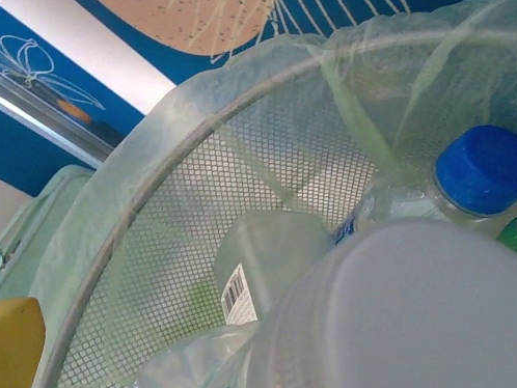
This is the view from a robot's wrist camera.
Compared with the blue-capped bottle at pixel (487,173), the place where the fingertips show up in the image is lower.
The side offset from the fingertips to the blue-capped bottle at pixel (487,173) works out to 10 centimeters to the right.
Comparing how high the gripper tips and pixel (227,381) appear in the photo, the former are higher.
